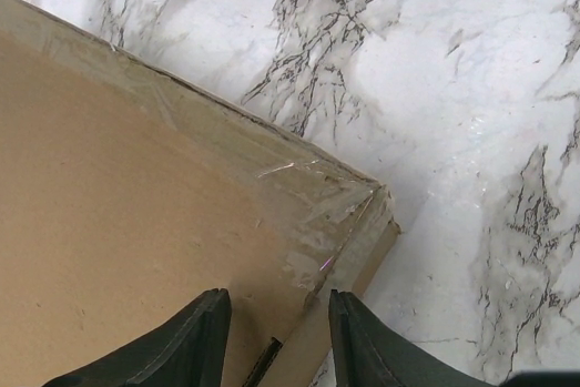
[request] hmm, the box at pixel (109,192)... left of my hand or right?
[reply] left
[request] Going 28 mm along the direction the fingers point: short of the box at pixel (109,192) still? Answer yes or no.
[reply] Yes.
